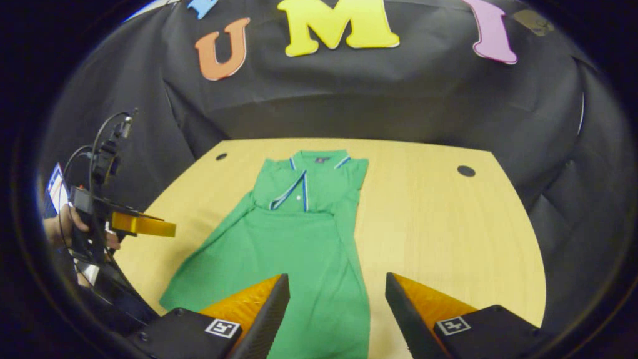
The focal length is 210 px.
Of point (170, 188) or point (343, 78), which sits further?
point (170, 188)

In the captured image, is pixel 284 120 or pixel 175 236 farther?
pixel 284 120

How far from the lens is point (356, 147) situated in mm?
637

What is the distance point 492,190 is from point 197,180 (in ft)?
2.927

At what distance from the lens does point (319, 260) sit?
30.7cm

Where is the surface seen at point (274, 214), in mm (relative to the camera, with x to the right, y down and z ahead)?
(-95, 83, 413)

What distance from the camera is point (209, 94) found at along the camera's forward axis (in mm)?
707

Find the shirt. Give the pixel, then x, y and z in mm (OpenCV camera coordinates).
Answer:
[302, 255], at (-29, 147, 319)

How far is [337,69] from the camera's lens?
52.5 cm

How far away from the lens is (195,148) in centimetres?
92.0

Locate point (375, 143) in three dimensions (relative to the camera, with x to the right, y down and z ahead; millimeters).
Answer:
(186, -139, 642)

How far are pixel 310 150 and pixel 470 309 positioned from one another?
0.630 meters

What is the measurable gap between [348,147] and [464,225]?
437mm

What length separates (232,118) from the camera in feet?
2.504

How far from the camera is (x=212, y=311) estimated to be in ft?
0.255

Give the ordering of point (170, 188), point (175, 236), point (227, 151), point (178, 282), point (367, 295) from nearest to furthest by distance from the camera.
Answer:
point (367, 295) → point (178, 282) → point (175, 236) → point (170, 188) → point (227, 151)

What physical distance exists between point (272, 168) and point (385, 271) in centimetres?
42.9

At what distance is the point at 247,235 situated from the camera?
1.214 feet
